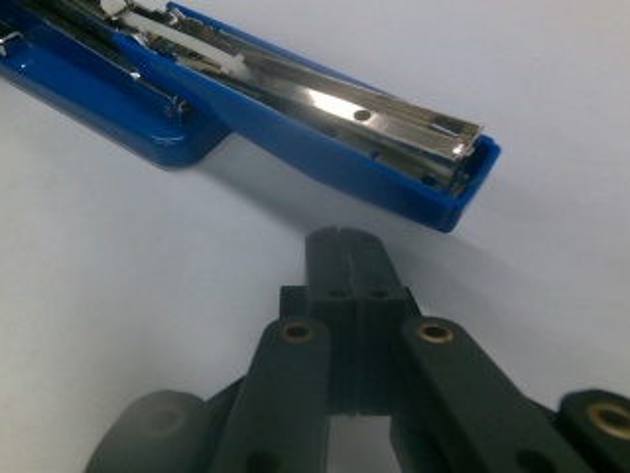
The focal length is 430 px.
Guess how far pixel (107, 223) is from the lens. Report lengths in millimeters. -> 128 mm.
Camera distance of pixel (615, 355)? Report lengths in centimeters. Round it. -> 11 cm.
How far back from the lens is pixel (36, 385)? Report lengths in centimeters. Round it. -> 10 cm.
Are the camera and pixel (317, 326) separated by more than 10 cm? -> Nope.
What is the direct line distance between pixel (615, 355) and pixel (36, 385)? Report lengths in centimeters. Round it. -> 15 cm.
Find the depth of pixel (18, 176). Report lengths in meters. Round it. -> 0.14 m.
